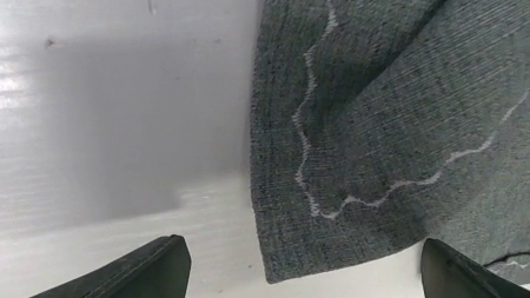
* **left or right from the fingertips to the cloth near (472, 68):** right
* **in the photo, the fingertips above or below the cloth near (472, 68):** below
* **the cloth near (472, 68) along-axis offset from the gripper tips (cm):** 2.9
